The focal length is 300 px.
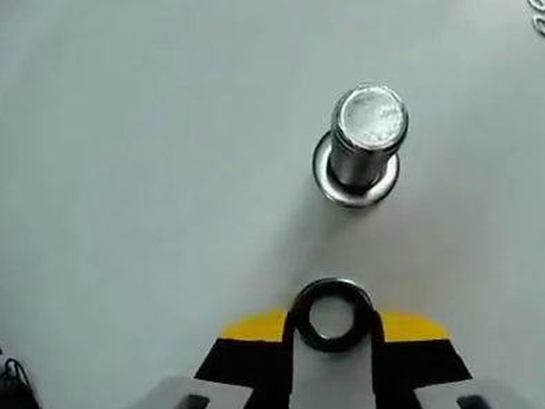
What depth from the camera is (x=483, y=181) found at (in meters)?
0.117

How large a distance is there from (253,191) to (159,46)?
0.384ft

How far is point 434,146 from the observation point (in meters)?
0.124

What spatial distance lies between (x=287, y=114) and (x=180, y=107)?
6.1cm

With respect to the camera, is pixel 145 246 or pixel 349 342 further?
pixel 145 246

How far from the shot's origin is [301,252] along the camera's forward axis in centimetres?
13.2

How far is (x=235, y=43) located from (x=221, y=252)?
11.3cm

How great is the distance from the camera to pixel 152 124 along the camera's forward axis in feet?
0.508

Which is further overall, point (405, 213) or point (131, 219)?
point (131, 219)

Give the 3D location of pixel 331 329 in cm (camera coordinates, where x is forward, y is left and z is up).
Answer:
(12.7, -2.5, -5.8)

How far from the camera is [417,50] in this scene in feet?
0.424

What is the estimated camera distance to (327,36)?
0.458ft

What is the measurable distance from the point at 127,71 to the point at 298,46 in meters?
0.114

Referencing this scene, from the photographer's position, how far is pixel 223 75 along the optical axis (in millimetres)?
149

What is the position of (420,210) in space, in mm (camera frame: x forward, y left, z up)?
(123, -67, -4)

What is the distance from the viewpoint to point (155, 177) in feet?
0.495

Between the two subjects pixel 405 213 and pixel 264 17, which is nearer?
pixel 405 213

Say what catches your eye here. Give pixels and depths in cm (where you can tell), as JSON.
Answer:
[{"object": "threaded stud", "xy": [362, 138], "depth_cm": 6.5}, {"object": "dark ring-shaped washer", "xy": [332, 315]}, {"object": "white counter", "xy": [143, 95], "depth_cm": 15.9}]
